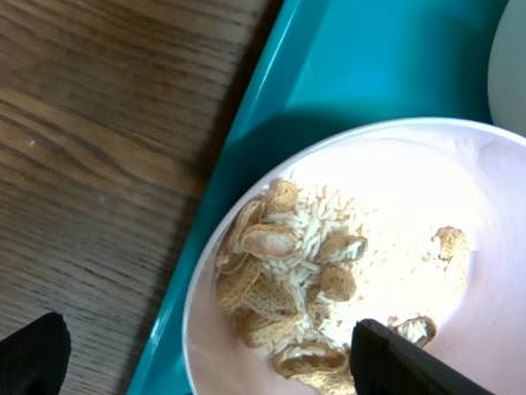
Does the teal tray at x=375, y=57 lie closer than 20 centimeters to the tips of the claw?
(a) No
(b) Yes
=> b
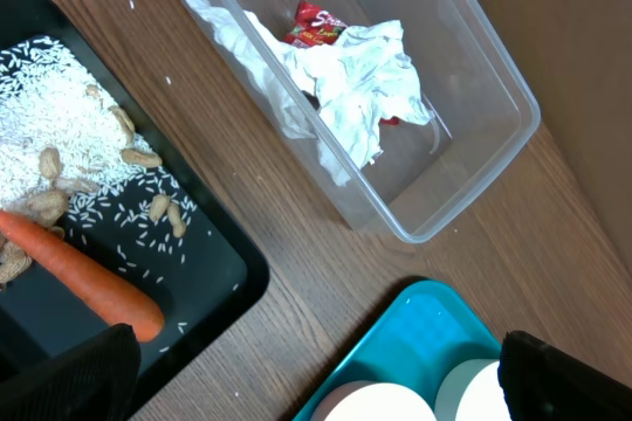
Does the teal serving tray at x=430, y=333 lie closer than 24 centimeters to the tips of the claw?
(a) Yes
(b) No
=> b
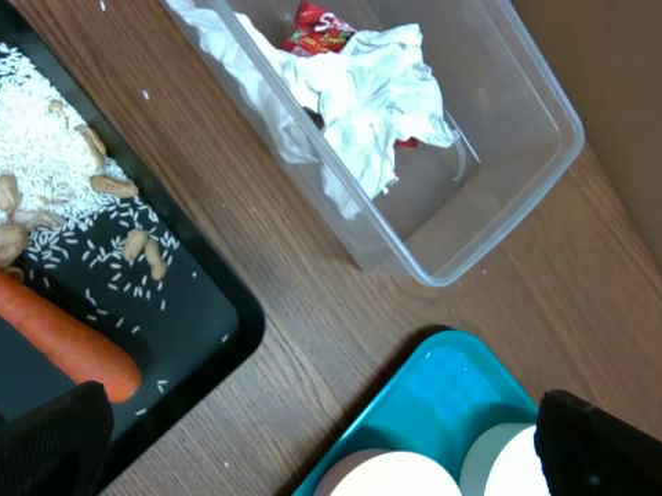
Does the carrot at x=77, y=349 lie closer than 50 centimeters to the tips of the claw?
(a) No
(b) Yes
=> b
